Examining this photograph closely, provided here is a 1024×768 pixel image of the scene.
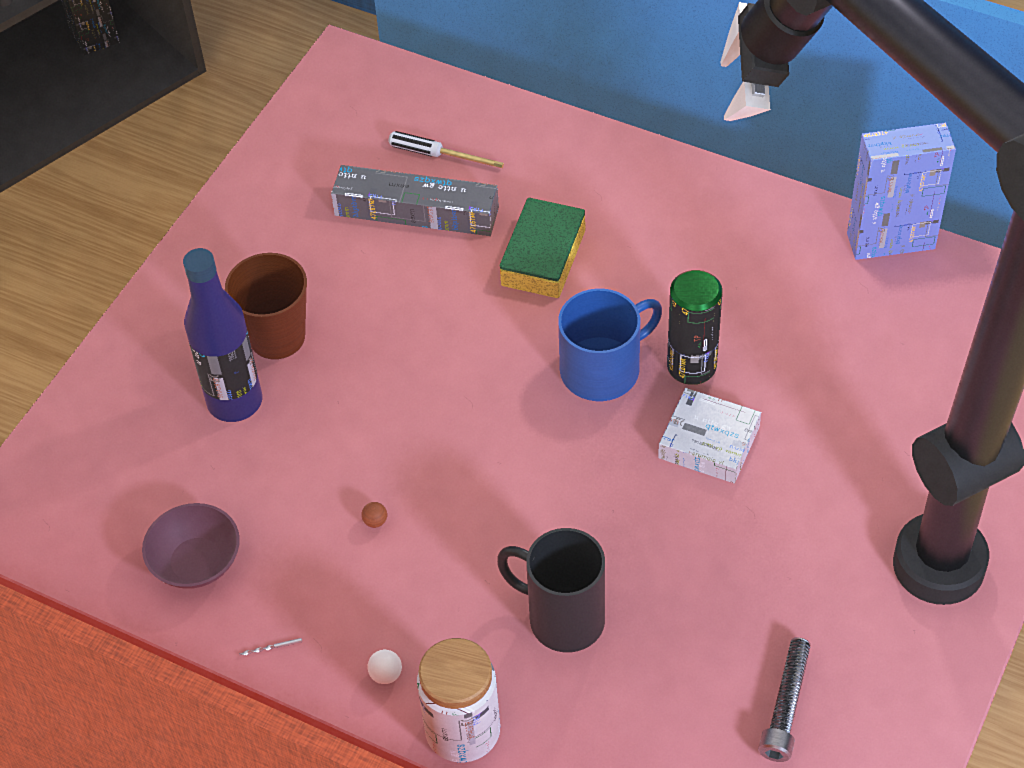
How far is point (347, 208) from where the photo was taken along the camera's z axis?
223.4 centimetres

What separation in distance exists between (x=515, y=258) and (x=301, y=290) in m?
0.236

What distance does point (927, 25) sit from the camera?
158.1cm

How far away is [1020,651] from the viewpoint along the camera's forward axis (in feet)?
8.918

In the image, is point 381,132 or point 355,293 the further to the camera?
point 381,132

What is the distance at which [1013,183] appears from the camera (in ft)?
4.780

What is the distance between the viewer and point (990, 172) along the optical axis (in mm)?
2280

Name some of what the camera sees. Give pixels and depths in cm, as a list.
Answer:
- screwdriver (432, 148): 228.5 cm
- box (415, 200): 220.7 cm

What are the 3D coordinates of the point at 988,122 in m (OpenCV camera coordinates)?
(0.360, -0.197, 1.493)

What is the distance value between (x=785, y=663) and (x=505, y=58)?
38.47 inches

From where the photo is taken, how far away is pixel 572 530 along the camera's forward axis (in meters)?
1.862

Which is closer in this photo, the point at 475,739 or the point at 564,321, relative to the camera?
the point at 475,739

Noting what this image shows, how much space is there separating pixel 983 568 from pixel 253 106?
185.1 centimetres

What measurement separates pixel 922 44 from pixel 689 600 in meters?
0.624

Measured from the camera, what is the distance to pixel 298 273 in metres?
2.097

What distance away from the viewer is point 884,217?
2.130 metres

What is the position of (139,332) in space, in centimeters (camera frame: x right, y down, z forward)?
(-40.7, -5.6, 216.1)

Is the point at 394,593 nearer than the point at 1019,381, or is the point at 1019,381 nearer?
the point at 1019,381
